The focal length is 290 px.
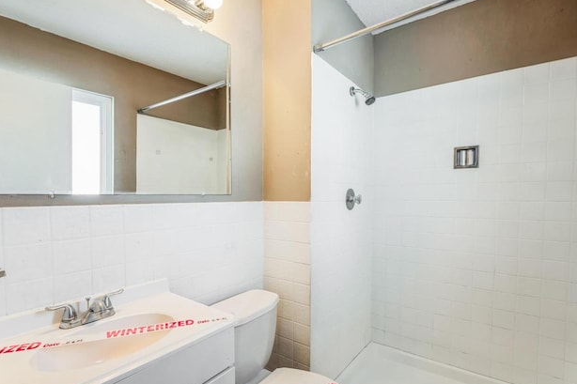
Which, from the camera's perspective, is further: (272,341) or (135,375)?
(272,341)

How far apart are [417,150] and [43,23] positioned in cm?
209

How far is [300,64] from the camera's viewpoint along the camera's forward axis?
1564mm

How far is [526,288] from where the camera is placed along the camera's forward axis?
1.72 metres

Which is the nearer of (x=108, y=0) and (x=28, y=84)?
(x=28, y=84)

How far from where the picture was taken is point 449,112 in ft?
6.40

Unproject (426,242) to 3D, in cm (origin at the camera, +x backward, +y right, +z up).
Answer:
(-203, 97, -36)

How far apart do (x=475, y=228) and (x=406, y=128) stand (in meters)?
0.83

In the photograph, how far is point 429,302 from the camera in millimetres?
2022

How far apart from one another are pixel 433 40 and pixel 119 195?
2206 millimetres

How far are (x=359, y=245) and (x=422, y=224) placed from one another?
47 cm

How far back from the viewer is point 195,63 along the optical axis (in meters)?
1.38

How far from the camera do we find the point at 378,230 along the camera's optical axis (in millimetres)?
2234

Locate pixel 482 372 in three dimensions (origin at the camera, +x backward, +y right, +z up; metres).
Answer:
(-1.85, 1.24, -1.16)

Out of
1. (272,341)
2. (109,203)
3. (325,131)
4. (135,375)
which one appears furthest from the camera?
(325,131)

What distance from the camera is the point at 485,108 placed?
1.83 m

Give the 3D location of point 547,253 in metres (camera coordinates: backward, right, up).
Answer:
(-1.66, 1.49, -0.36)

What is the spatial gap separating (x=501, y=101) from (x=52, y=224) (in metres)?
2.35

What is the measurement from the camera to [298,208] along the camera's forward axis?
156cm

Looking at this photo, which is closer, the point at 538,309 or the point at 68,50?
the point at 68,50

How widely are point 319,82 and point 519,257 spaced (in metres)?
1.58

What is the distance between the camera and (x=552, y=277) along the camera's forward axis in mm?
1652

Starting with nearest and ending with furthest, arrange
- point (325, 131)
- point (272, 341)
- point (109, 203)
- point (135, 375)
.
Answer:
1. point (135, 375)
2. point (109, 203)
3. point (272, 341)
4. point (325, 131)
